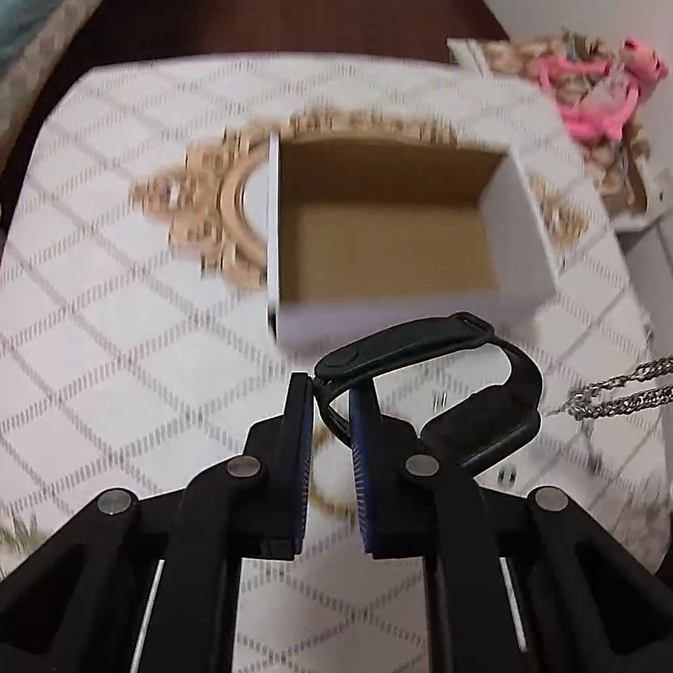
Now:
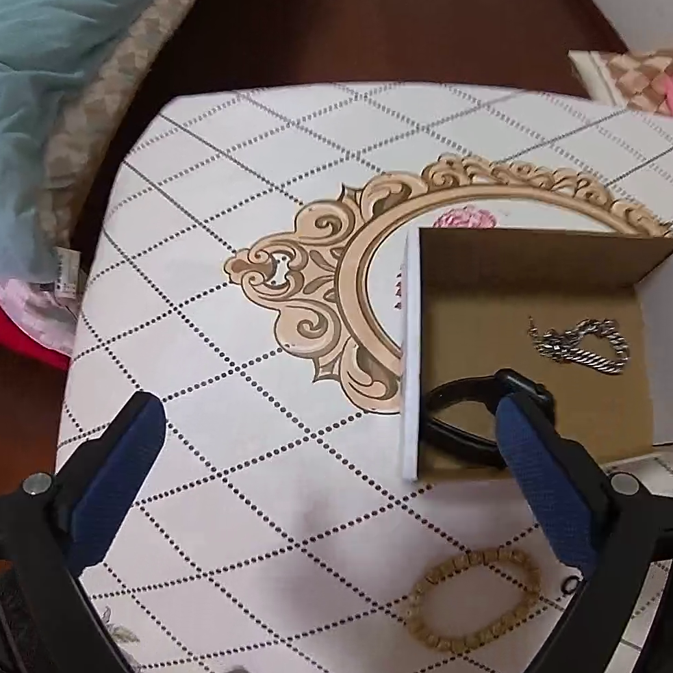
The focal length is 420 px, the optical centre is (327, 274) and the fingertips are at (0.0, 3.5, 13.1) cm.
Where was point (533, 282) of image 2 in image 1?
[385, 192]
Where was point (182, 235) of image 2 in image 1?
[93, 174]
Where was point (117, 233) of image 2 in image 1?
[38, 178]
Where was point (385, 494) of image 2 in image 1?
[266, 358]
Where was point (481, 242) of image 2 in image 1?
[325, 154]
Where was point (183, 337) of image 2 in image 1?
[93, 251]
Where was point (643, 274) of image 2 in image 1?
[482, 188]
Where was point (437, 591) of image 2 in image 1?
[324, 454]
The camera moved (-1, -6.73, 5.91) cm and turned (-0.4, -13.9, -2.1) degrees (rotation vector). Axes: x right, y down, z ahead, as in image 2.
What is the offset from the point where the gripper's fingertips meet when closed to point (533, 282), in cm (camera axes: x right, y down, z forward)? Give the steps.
In image 1: (385, 192)
Lens distortion: large, but it has little effect on this depth
Corrected for the turn = (385, 192) rotated by (0.4, 13.9, 2.1) degrees = (498, 188)
Shift in y = 188 − 282 = -94 px
Pixels from centre = 188 − 274 = -86 px
Depth = (focal length × move down − pixels from centre × move ahead) ÷ shift = (420 × (-6.73) − (-86) × 5.91) ÷ (-94) = (-2826.6 − (-508.26)) ÷ (-94) = -2318.34 ÷ (-94) = 24.7 cm
Right of the camera ≈ 13.2 cm
Down from the camera ≈ 0.5 cm
Offset = (right, down, depth) − fingertips = (13.2, 0.5, 24.7) − (0.0, 3.5, 13.1) = (13.2, -3.0, 11.6) cm
Between the fingers? no
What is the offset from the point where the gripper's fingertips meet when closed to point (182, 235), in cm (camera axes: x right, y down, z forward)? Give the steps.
In image 1: (93, 174)
Lens distortion: too large to triangulate
Estimated depth ≈ 29.7 cm
Right of the camera ≈ -10.8 cm
Down from the camera ≈ -2.8 cm
Offset = (right, down, depth) − fingertips = (-10.8, -2.8, 29.7) − (0.0, 3.5, 13.1) = (-10.8, -6.3, 16.6) cm
Between the fingers? no
